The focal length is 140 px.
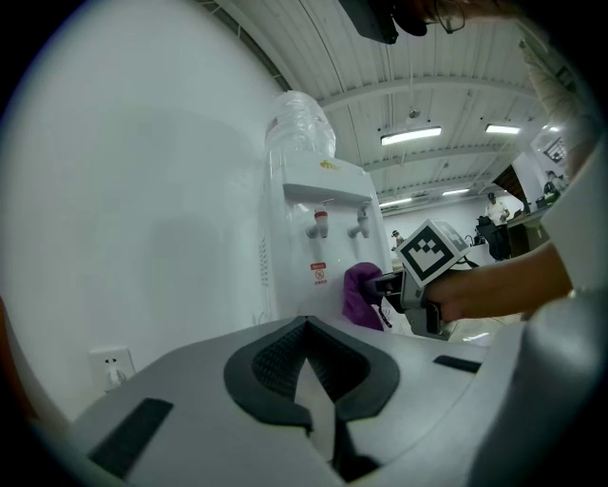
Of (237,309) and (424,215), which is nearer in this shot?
(237,309)

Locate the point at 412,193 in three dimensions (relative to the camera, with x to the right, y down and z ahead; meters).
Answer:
(3.921, -1.882, 4.319)

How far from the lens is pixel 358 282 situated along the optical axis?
27.4 centimetres

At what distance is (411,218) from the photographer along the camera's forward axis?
5086 millimetres

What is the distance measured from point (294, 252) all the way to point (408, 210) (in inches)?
259.32

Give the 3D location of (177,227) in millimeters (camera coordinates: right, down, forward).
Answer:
(-335, -46, 302)

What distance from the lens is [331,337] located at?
7.8 cm

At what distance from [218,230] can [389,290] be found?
0.482 m

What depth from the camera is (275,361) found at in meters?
0.069

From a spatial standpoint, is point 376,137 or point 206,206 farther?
point 376,137

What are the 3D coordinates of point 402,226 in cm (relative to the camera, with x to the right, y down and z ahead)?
(402.5, -76.3, 522.8)

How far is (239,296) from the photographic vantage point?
0.441 m

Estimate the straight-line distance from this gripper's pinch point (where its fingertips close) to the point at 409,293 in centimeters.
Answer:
14.9

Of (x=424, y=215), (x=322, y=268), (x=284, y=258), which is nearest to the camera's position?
(x=284, y=258)

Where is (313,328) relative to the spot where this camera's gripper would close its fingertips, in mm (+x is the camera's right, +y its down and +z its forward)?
(-1, 6, -16)

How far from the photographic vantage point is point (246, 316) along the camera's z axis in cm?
44.5

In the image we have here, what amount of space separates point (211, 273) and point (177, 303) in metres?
0.127

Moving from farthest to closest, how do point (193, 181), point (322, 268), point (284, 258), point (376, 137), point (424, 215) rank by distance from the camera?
point (424, 215) > point (376, 137) > point (193, 181) > point (322, 268) > point (284, 258)

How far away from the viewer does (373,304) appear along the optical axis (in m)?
0.258

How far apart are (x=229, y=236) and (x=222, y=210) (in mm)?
91

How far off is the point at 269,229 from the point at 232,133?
603 mm

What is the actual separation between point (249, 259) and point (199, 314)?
25.3cm

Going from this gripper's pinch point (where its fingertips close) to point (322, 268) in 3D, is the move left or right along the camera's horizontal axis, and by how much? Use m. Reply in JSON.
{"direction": "right", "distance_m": 0.029}

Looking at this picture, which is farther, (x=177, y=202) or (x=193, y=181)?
(x=193, y=181)

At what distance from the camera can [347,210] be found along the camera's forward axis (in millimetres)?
361

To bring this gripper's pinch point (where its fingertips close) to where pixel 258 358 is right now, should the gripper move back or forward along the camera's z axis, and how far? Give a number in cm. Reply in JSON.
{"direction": "back", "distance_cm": 5.1}

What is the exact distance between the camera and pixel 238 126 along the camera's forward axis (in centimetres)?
54.9
